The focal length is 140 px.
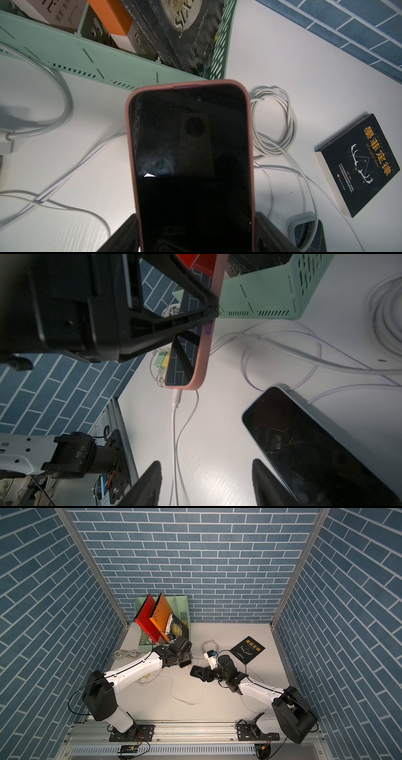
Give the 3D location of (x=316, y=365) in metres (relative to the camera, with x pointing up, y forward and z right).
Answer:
(0.024, 0.188, 0.151)

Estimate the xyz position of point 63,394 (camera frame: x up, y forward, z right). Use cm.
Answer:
(-3.5, 50.3, -50.0)

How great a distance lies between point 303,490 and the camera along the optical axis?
14.3 centimetres

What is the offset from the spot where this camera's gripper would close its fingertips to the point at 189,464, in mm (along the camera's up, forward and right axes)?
(-82, 155, -25)

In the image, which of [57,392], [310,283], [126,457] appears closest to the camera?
[310,283]

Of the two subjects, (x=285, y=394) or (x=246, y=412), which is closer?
(x=285, y=394)

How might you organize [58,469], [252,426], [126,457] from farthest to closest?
[126,457] → [58,469] → [252,426]

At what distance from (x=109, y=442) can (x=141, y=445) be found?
15.1 cm

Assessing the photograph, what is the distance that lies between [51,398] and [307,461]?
2.372 feet

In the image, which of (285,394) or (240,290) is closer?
(285,394)

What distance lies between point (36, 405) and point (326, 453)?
2.499 feet

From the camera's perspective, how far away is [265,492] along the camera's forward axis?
0.075 m

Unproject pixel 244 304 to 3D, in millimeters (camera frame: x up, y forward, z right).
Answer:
(139, 263, 78)

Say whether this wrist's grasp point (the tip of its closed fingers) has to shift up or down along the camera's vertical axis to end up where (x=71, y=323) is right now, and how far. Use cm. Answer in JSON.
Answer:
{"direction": "up", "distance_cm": 7.6}

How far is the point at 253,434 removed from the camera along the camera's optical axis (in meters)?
0.192

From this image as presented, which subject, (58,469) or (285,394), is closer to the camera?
(285,394)

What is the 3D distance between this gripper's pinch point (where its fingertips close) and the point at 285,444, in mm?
120

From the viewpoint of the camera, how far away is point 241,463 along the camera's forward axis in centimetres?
20.0

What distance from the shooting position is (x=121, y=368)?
57.5 cm

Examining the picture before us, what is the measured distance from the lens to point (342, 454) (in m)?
0.135

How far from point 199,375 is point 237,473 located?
15.2cm

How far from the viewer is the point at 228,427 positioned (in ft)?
0.762

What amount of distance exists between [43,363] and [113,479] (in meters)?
0.408

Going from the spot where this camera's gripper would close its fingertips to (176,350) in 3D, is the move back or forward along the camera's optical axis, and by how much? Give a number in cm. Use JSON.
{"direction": "forward", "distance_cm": 5.7}

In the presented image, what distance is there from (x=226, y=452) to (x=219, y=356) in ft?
0.586

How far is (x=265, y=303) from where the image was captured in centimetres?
23.6

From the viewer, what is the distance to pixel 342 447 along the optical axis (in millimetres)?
136
